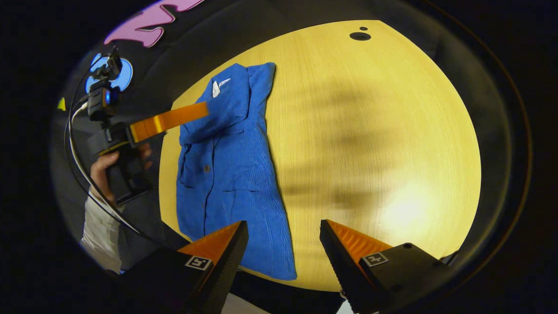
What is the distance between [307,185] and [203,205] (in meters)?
0.294

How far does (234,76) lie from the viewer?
40.5 centimetres

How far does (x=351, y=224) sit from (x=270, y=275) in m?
0.206

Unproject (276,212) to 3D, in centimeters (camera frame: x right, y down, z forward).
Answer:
(-0.4, 10.9, 25.3)

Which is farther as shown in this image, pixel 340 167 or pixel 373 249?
pixel 340 167

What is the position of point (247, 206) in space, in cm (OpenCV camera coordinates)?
(-6.3, 11.5, 29.5)

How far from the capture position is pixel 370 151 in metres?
0.203

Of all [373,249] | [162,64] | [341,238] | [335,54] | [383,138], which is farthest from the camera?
[162,64]

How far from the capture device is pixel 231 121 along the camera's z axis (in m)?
0.351

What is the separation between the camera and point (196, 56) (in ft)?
1.338

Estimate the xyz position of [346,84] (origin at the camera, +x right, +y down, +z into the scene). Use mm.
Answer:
(126, -153, 238)

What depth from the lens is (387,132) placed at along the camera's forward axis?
19.3 centimetres

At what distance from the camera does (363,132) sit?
0.214 metres

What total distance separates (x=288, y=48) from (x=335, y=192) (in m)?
0.436

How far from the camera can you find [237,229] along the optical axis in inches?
4.73

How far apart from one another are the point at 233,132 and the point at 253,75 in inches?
6.98

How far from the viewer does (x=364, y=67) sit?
0.221m

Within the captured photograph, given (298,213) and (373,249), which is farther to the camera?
(298,213)

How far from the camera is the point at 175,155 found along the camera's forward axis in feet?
1.907

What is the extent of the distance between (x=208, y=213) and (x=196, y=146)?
0.829ft

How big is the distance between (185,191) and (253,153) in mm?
356

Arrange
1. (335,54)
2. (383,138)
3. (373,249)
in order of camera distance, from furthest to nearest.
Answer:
(335,54) > (383,138) > (373,249)

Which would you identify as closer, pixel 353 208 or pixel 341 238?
pixel 341 238
